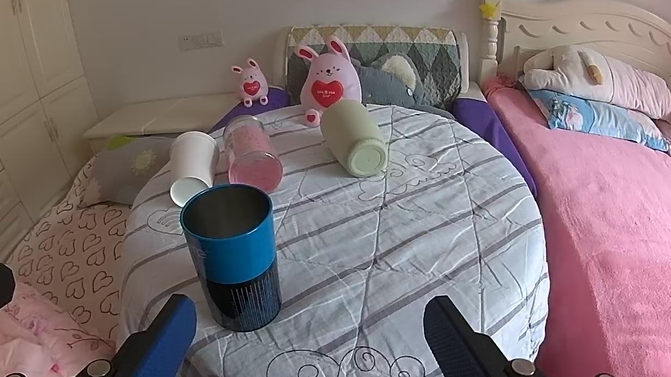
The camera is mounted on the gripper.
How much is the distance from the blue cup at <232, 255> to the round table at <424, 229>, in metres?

About 0.220m.

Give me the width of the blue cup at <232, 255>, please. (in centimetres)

About 6.1cm.

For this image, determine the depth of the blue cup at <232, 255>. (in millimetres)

About 217mm.

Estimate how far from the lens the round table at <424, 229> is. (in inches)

About 13.8in.

